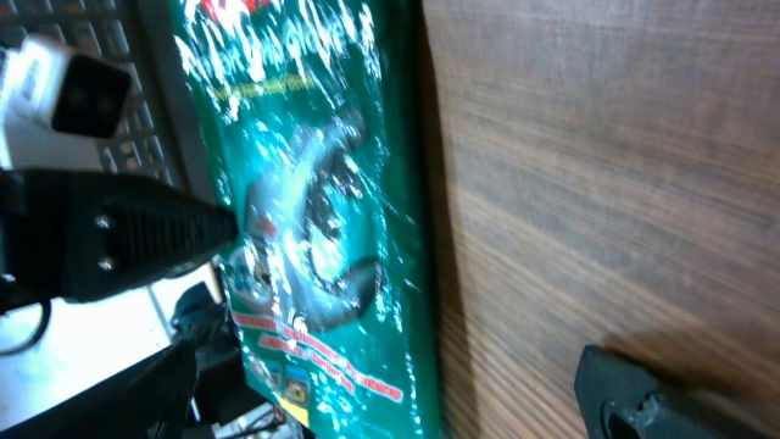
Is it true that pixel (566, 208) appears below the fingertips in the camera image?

No.

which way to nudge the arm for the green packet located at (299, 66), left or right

Left, no doubt.

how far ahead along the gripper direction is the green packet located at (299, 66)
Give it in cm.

Looks like 6.7 cm.

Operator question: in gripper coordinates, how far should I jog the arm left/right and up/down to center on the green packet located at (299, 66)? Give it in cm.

Move 2.9 cm left and 6.3 cm up.

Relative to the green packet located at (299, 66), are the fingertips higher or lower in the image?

The fingertips are lower in the image.

